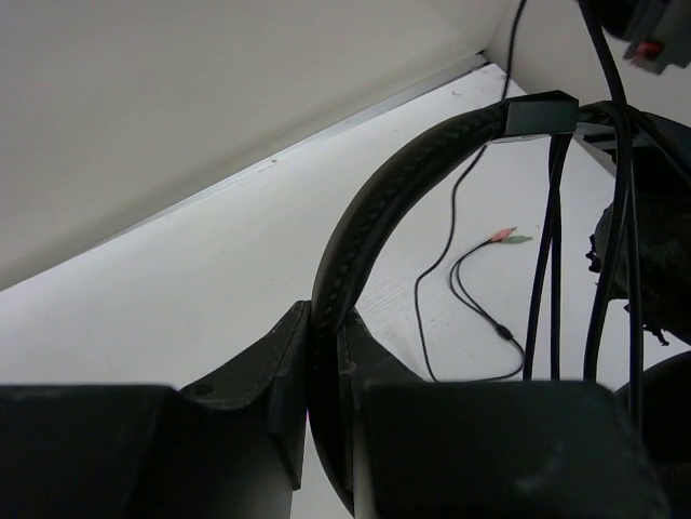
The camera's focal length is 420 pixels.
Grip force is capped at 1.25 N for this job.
### Determine whether the surface at <231, 83> is located at a distance greater than 200 mm from the camera. Yes or no?
yes

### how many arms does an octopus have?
eight

### does the stiff headband at <373, 205> sit further than 200 mm away from the lens
Yes or no?
no

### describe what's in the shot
A black gripper is around a curved black padded band with stitching, over a white surface with black cables and a pink and a green plug.

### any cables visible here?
yes, several black ones

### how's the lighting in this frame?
It's a bit dim, and the black parts at the bottom and right lose most of their detail.

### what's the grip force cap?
1.25 N

